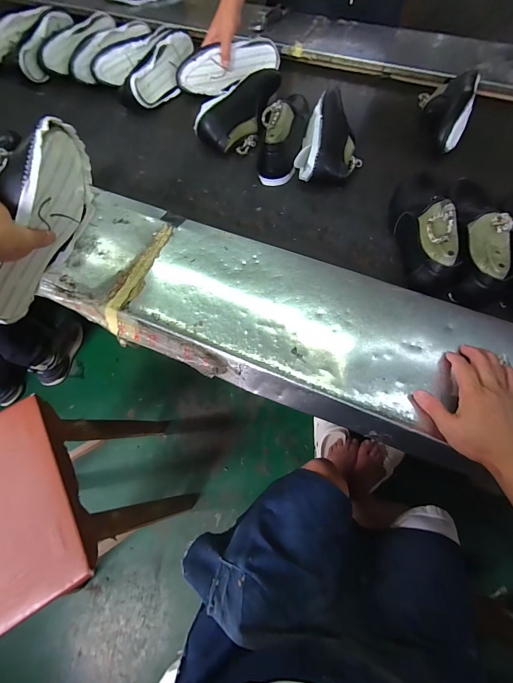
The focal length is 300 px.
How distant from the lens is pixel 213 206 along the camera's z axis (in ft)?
2.12

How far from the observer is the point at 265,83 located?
72.3cm

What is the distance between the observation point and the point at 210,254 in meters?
0.55

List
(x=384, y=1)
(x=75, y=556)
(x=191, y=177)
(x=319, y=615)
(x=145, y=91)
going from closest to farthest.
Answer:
(x=319, y=615) < (x=75, y=556) < (x=191, y=177) < (x=145, y=91) < (x=384, y=1)

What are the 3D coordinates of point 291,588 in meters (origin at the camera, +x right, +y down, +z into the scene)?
(0.053, 0.372, 0.450)

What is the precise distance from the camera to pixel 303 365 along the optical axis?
451 millimetres

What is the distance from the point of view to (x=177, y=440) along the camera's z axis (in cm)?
108.6

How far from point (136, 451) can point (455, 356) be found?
1.04 metres

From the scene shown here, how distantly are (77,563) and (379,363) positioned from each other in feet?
1.97

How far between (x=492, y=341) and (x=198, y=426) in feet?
3.06

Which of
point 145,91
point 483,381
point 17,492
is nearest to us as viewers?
point 483,381

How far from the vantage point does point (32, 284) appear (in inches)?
18.11

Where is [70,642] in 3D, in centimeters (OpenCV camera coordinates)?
(-53.0, 86.1, 85.3)

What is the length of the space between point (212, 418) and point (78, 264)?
29.17 inches

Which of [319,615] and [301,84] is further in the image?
[301,84]

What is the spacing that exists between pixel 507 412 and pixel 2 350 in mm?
1281

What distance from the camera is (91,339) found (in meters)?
1.26

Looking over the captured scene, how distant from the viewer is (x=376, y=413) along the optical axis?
414 millimetres

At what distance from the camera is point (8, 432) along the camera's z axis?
607 mm

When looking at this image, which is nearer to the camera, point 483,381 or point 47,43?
point 483,381

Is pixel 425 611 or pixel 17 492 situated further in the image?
pixel 17 492

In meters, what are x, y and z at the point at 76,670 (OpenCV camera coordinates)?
(-0.499, 0.913, 0.827)

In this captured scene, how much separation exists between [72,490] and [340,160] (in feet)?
2.84
